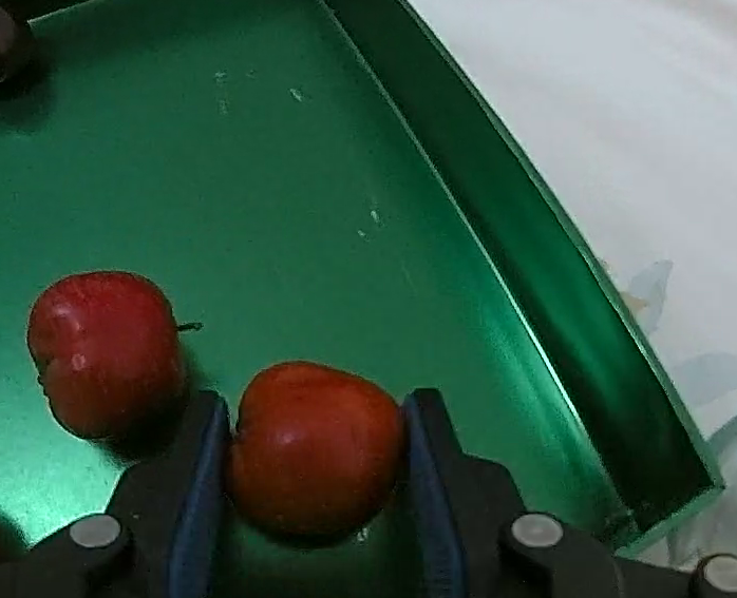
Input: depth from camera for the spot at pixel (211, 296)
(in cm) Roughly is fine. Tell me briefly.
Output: The depth of the spot at pixel (211, 296) is 15 cm.
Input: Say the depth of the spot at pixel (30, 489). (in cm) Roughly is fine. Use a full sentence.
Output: The range from the camera to the spot at pixel (30, 489) is 12 cm.
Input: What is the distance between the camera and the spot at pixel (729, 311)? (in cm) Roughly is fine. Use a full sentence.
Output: The z-distance from the camera to the spot at pixel (729, 311) is 15 cm.
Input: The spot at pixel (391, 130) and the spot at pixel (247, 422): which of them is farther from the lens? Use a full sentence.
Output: Of the spot at pixel (391, 130) and the spot at pixel (247, 422), the one farther from the camera is the spot at pixel (391, 130).
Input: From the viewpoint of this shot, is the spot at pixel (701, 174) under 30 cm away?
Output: yep
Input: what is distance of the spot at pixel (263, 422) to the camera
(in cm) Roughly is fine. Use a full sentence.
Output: The camera depth at the spot at pixel (263, 422) is 11 cm.
